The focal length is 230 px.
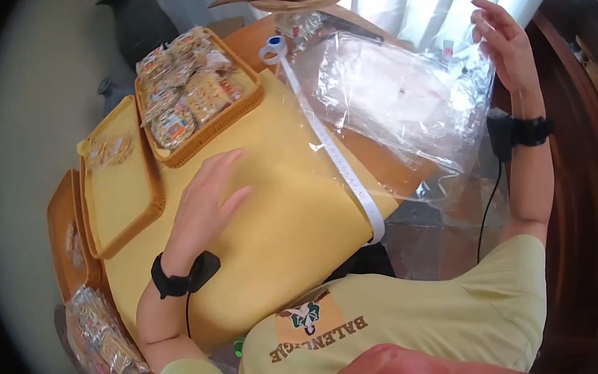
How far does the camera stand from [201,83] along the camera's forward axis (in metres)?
0.36

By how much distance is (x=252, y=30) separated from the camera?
0.51 meters

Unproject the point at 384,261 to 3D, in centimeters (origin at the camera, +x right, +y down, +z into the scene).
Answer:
(21.2, 19.1, 52.3)

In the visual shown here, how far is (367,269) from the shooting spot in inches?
18.58

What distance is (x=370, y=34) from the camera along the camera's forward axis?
0.43 metres

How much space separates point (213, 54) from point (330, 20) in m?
0.30

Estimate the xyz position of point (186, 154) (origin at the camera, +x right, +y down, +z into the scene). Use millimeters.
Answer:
(-213, -58, 389)

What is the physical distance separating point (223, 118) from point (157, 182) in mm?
179

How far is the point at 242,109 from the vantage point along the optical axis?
40.3cm

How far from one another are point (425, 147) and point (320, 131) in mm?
188

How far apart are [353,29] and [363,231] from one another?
0.46 metres

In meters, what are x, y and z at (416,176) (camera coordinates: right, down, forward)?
(0.198, -0.017, 0.351)

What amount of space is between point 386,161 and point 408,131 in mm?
72

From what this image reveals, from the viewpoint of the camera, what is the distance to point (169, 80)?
0.40 meters

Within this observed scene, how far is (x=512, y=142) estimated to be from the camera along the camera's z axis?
18.8cm

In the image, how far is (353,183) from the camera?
1.151 ft

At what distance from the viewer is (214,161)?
0.847ft
